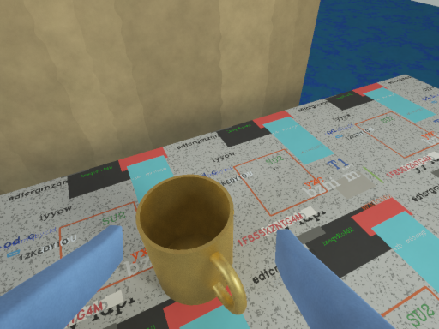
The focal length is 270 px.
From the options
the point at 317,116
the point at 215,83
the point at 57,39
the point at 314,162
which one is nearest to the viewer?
the point at 314,162

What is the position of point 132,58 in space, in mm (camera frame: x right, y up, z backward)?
(-203, 248, -630)

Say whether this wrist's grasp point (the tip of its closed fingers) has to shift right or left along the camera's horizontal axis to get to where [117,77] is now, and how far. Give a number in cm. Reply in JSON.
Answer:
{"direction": "left", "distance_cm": 23.2}

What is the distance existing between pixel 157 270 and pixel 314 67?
2.393 meters

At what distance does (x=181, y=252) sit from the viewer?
0.619 feet

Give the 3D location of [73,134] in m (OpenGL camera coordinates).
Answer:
(-0.369, 0.077, -0.680)

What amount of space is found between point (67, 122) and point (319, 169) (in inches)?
23.27

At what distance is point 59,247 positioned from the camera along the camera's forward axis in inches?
11.87

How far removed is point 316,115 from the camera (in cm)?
48.3

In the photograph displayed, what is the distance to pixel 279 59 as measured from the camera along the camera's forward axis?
0.816 m

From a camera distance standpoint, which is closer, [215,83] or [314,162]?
[314,162]

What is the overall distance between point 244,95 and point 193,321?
27.74 inches

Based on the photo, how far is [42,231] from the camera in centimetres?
31.7

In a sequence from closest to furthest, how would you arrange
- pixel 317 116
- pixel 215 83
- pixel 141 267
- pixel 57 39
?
1. pixel 141 267
2. pixel 317 116
3. pixel 57 39
4. pixel 215 83

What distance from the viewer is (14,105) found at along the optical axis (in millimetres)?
584

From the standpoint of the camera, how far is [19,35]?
1.690 ft

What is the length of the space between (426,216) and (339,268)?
138mm

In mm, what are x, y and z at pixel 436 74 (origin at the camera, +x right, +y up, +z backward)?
(1712, 715, -2132)

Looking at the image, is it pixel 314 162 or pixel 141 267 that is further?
pixel 314 162

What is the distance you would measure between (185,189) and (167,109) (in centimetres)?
54.3

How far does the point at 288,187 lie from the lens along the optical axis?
1.179 ft

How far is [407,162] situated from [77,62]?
650 millimetres

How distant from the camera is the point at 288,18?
29.23 inches

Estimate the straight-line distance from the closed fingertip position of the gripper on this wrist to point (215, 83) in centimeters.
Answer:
67.6

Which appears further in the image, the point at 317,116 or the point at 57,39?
the point at 57,39

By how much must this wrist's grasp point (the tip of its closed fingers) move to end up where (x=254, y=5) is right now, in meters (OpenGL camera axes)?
(0.101, 0.446, -0.526)

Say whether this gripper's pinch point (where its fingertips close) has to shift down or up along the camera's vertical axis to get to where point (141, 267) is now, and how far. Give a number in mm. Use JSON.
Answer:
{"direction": "down", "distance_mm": 62}
